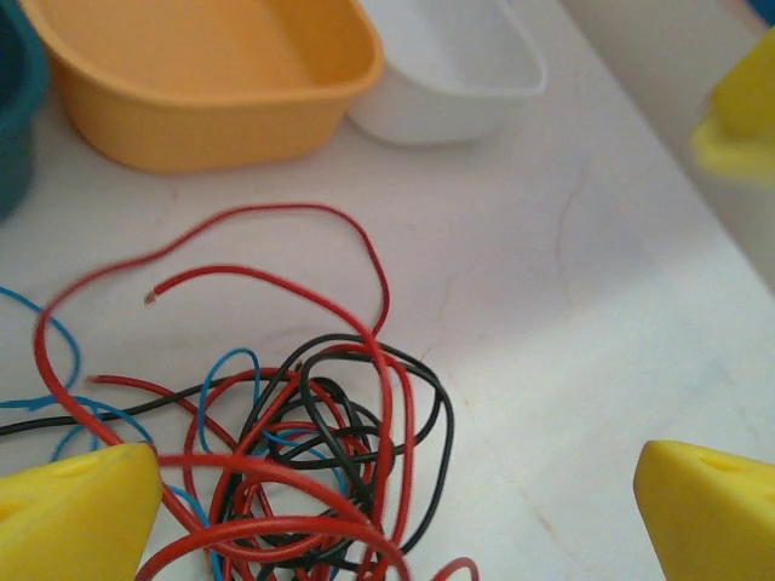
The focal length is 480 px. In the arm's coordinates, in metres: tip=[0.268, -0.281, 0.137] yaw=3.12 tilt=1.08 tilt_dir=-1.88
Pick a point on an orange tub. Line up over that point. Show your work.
Orange tub: pixel (173, 99)
Where the gripper would land: (255, 525)
Gap right in the image ≈ -0.068 m
Gap up in the image ≈ 0.144 m
Image right, in the arm's axes = (cos(yaw), sin(yaw)) = (cos(3.12), sin(3.12)) = (-1.000, 0.022)
Image up, in the arm's axes = (-sin(yaw), cos(yaw)) = (-0.022, -1.000)
Move = gap right · image right + gap up · image up = -0.068 · (-1.000, 0.022) + 0.144 · (-0.022, -1.000) = (0.065, -0.145) m
Target = tip + move = (0.268, -0.281) + (0.065, -0.145) = (0.333, -0.426) m
Length of the move = √(0.065² + (-0.145)²) = 0.159 m
Lined up already (within 0.02 m)? 0.159 ≥ 0.02, so no
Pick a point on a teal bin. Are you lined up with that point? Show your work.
Teal bin: pixel (22, 55)
Where the gripper would land: (255, 525)
Gap right in the image ≈ -0.118 m
Gap up in the image ≈ 0.142 m
Image right, in the arm's axes = (cos(yaw), sin(yaw)) = (cos(3.12), sin(3.12)) = (-1.000, 0.022)
Image up, in the arm's axes = (-sin(yaw), cos(yaw)) = (-0.022, -1.000)
Move = gap right · image right + gap up · image up = -0.118 · (-1.000, 0.022) + 0.142 · (-0.022, -1.000) = (0.115, -0.145) m
Target = tip + move = (0.268, -0.281) + (0.115, -0.145) = (0.383, -0.426) m
Length of the move = √(0.115² + (-0.145)²) = 0.185 m
Lined up (within 0.02 m)? 0.185 ≥ 0.02, so no
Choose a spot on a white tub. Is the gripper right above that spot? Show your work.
White tub: pixel (464, 59)
Where the gripper would land: (255, 525)
Gap right in the image ≈ 0.122 m
Gap up in the image ≈ 0.365 m
Image right, in the arm's axes = (cos(yaw), sin(yaw)) = (cos(3.12), sin(3.12)) = (-1.000, 0.022)
Image up, in the arm's axes = (-sin(yaw), cos(yaw)) = (-0.022, -1.000)
Move = gap right · image right + gap up · image up = 0.122 · (-1.000, 0.022) + 0.365 · (-0.022, -1.000) = (-0.130, -0.362) m
Target = tip + move = (0.268, -0.281) + (-0.130, -0.362) = (0.138, -0.643) m
Length of the move = √((-0.130)² + (-0.362)²) = 0.385 m
Lined up (within 0.02 m)? 0.385 ≥ 0.02, so no
